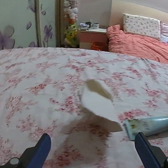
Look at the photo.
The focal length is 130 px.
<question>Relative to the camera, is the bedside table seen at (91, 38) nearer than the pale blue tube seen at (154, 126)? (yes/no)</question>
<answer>no</answer>
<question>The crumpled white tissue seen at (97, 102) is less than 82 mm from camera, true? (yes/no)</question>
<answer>no</answer>
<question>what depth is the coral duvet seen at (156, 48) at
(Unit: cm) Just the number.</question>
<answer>138.0</answer>
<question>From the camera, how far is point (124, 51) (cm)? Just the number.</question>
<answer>117.9</answer>
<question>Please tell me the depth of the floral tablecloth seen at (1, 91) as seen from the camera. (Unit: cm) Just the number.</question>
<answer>24.7</answer>
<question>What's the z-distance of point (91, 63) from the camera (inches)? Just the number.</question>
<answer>13.8</answer>
